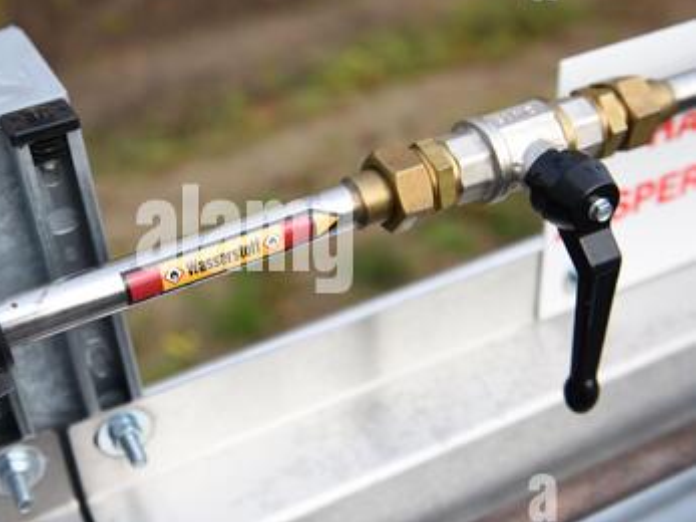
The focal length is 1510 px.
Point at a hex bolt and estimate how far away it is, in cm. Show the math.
Position in the image: (17, 474)
Edges: (9, 494), (27, 446)
Size in the image = √((27 - 9)² + (494 - 446)²) = 51 px
Actual size ≈ 2.4 cm
Distance = focal length × actual size / size in the image = 1510 × 2.4 / 51 = 71.1 cm
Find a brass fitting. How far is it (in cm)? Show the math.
Position in the image: (406, 183)
Edges: (358, 199), (456, 167)
Size in the image = √((456 - 358)² + (199 - 167)²) = 103 px
Actual size ≈ 4.5 cm
Distance = focal length × actual size / size in the image = 1510 × 4.5 / 103 = 66.0 cm
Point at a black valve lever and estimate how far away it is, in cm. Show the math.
Position in the image: (588, 251)
Edges: (572, 151), (594, 404)
Size in the image = √((594 - 572)² + (404 - 151)²) = 254 px
Actual size ≈ 10.9 cm
Distance = focal length × actual size / size in the image = 1510 × 10.9 / 254 = 64.8 cm
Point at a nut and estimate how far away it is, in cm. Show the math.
Position in the image: (404, 183)
Edges: (390, 149), (416, 217)
Size in the image = √((416 - 390)² + (217 - 149)²) = 73 px
Actual size ≈ 3.2 cm
Distance = focal length × actual size / size in the image = 1510 × 3.2 / 73 = 66.2 cm
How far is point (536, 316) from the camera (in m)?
0.818
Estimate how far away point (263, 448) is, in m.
0.766
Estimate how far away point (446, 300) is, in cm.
78.1
